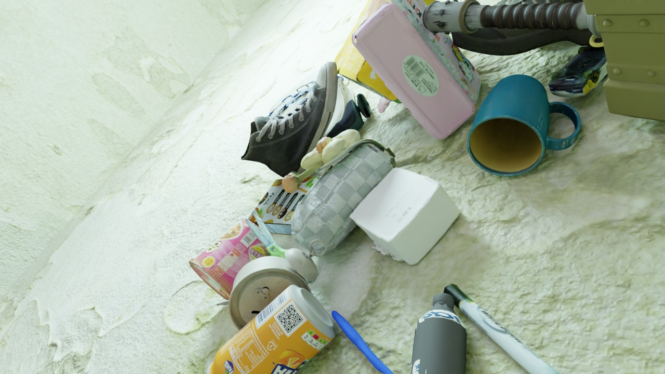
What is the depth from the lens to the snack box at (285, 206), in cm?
81.3
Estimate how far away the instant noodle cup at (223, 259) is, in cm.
76.6
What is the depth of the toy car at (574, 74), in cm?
56.2
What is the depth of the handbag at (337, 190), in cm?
66.5
